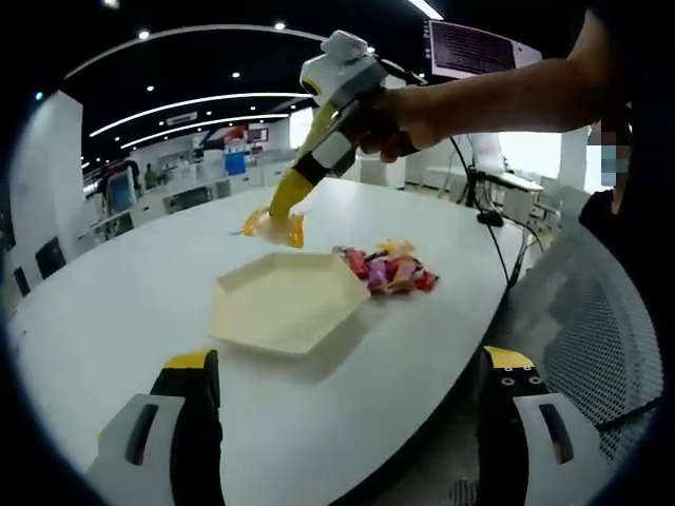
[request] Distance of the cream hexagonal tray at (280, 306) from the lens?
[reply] about 0.290 metres
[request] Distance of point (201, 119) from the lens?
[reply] about 4.606 metres
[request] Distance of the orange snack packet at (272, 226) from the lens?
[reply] about 0.207 metres
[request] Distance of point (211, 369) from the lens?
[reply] about 0.082 metres
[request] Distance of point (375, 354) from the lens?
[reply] about 0.224 metres
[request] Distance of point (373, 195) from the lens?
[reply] about 0.885 metres
